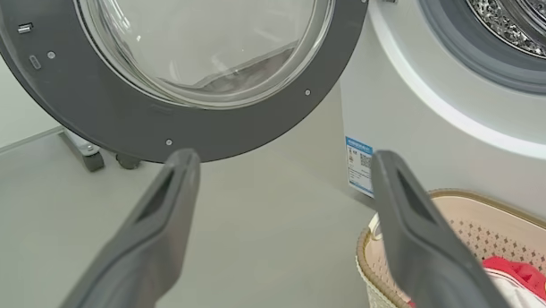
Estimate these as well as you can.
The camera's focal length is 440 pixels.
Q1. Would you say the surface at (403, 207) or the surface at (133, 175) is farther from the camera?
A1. surface at (133, 175)

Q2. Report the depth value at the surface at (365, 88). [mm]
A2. 681

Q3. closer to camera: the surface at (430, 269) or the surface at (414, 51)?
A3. surface at (430, 269)

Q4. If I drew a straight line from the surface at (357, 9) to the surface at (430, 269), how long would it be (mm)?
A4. 542

